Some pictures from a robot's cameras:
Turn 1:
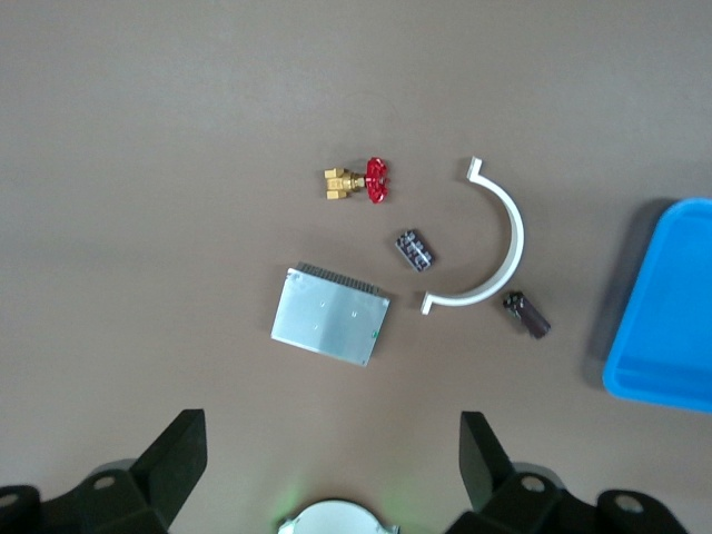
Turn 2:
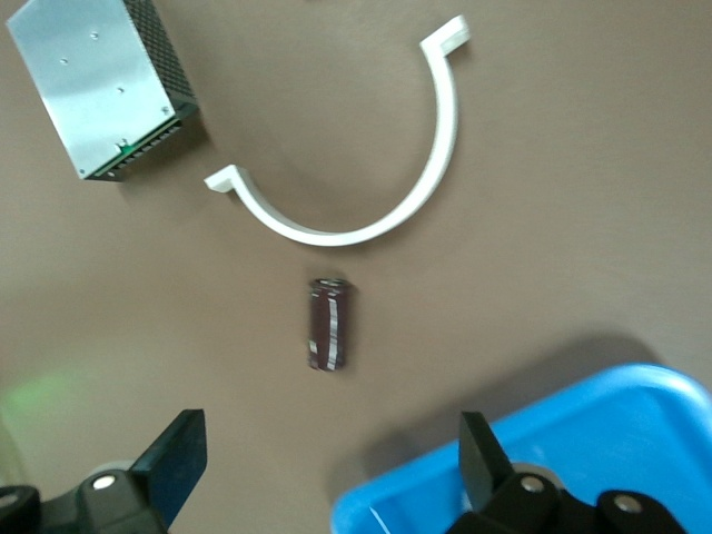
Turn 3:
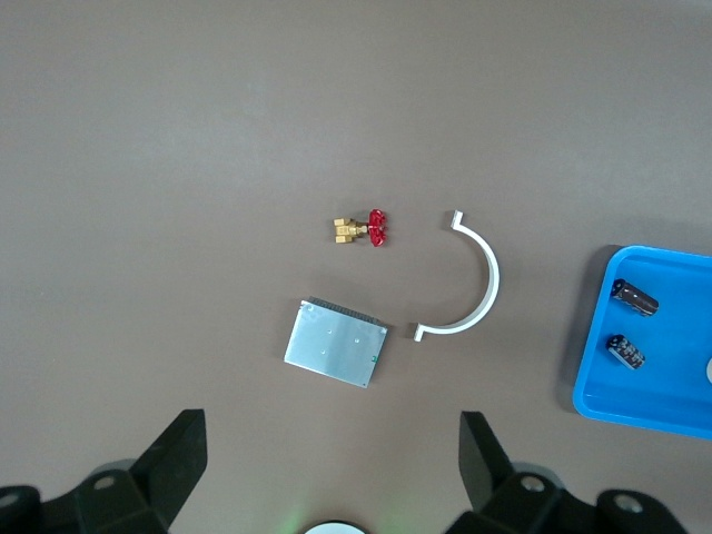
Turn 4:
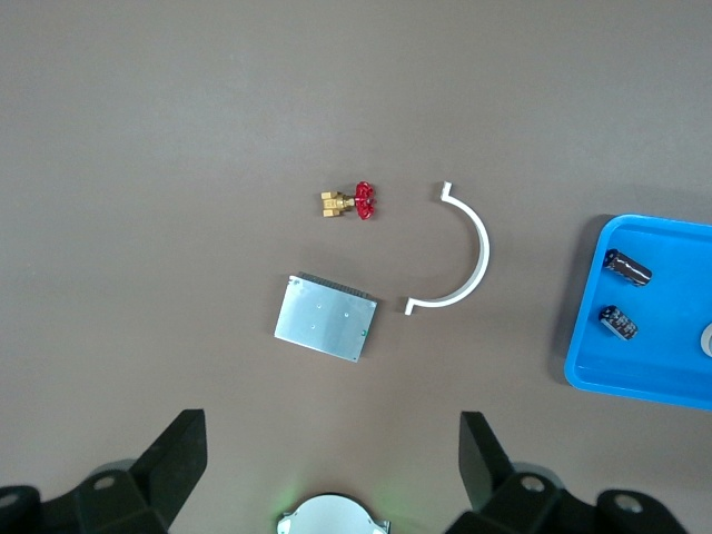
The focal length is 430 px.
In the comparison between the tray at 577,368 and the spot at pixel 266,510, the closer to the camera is the tray at 577,368.
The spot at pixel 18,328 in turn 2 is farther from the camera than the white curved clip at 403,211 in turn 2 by 143 millimeters.
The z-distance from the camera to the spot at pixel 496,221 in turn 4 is 622 millimeters.
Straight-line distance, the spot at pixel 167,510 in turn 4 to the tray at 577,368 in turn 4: 655 millimeters.
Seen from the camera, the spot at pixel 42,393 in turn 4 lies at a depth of 726 millimeters.
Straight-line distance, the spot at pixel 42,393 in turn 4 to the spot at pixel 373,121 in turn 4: 707 millimeters.
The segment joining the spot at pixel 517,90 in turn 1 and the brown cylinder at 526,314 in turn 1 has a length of 267 millimeters.
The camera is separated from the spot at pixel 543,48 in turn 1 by 472 millimeters.
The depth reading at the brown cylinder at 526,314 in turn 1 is 541 millimeters.
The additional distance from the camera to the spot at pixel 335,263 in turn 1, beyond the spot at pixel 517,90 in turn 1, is 75 millimeters.
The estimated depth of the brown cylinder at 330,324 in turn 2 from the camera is 301 millimeters.
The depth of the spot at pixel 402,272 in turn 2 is 306 millimeters.
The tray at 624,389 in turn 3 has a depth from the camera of 658 millimeters.
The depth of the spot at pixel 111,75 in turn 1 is 508 millimeters.
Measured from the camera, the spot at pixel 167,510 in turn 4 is 120 millimeters away.
